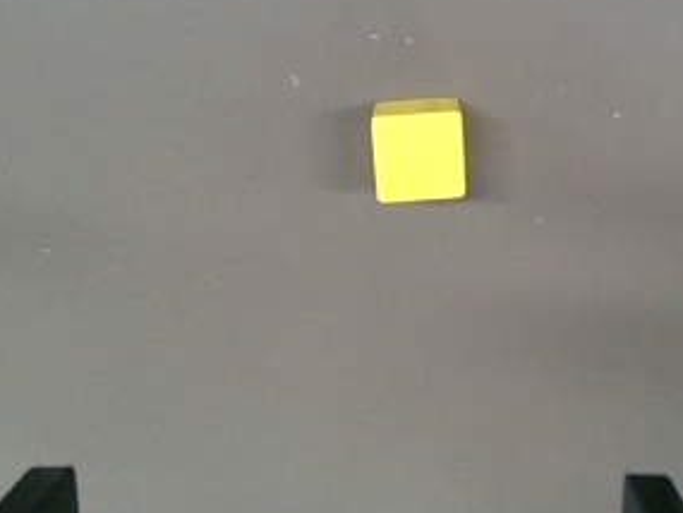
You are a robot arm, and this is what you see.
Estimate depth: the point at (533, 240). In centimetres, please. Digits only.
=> 56.5
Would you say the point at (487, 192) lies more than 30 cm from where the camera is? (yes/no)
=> Yes.
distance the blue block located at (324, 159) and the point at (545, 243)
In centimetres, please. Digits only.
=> Not visible.
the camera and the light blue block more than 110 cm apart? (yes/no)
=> Not visible.
